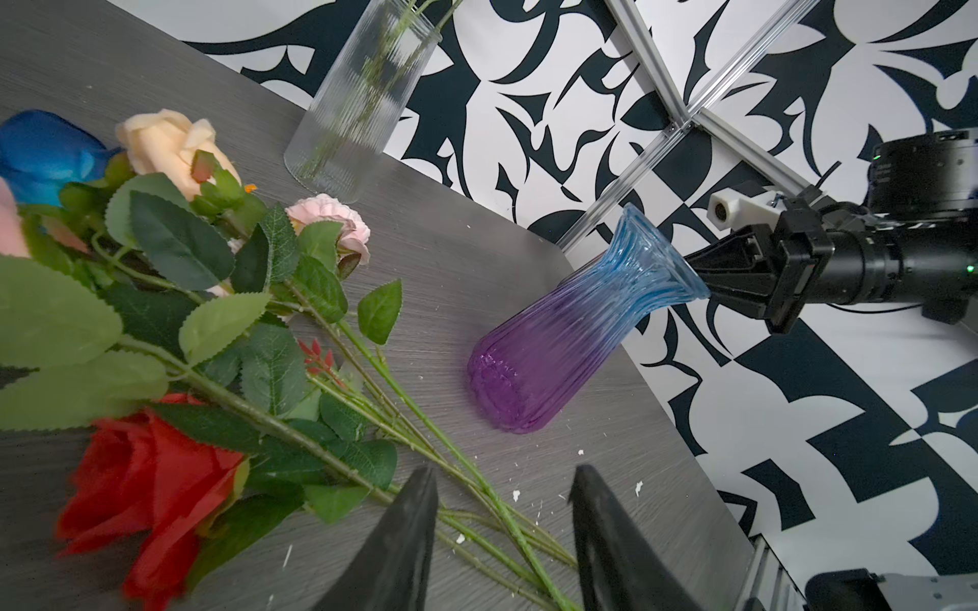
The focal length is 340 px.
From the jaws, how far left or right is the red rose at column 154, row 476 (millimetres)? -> Left by 126 millimetres.
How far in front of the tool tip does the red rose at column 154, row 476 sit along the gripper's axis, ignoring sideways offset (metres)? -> Around 0.023 metres.
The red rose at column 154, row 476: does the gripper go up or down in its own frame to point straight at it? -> Down.
